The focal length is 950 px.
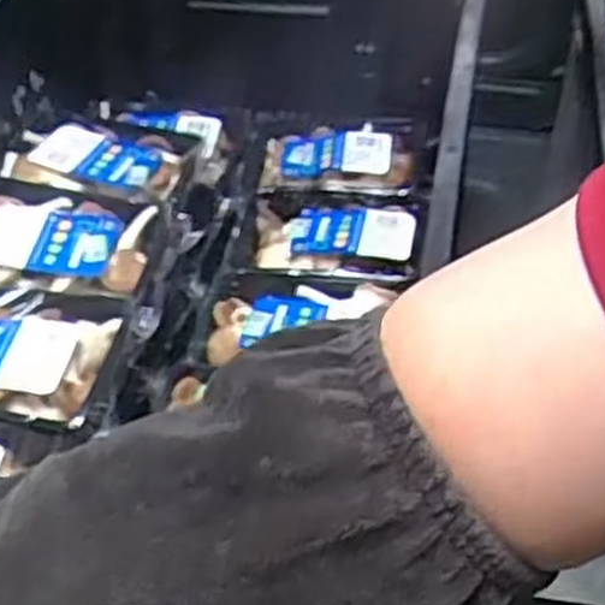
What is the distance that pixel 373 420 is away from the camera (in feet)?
0.718

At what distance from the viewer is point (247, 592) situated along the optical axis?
22.2 centimetres

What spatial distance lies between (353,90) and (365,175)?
0.626 feet

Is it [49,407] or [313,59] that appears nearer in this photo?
[49,407]

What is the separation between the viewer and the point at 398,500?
0.212 meters

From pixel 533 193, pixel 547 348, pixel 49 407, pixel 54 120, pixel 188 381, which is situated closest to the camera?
pixel 547 348

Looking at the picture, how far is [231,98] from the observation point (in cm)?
105.0

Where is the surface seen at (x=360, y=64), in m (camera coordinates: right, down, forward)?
(0.061, -0.251, 1.023)

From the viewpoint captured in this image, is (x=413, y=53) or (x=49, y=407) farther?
(x=413, y=53)

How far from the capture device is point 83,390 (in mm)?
631

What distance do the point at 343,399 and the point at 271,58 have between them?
2.659ft

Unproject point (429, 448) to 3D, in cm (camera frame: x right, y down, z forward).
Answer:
(2.8, 3.2, 21.2)

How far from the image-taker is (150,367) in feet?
2.433

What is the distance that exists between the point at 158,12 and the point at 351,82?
0.235 m

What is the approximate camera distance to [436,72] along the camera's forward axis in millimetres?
1071

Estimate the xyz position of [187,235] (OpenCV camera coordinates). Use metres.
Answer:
(-0.091, -0.053, 0.756)

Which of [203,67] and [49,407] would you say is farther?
[203,67]

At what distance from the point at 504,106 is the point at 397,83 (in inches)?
5.38

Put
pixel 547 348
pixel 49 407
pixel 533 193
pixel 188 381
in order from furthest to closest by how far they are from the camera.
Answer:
1. pixel 533 193
2. pixel 188 381
3. pixel 49 407
4. pixel 547 348

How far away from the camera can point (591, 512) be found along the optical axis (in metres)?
0.205

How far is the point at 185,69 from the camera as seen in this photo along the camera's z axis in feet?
3.277

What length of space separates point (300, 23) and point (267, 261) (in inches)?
9.67

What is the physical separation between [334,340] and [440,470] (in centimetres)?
4.7
